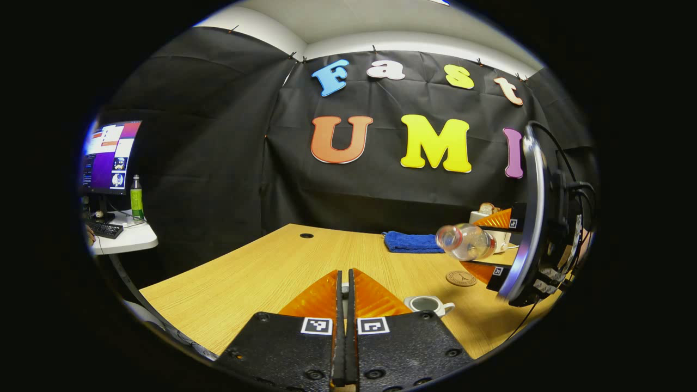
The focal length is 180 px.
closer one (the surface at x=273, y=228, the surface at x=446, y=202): surface at x=446, y=202
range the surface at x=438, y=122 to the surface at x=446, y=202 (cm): 42.7
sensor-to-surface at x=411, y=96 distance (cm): 69.6
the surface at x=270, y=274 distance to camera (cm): 31.3
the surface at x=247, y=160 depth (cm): 74.2
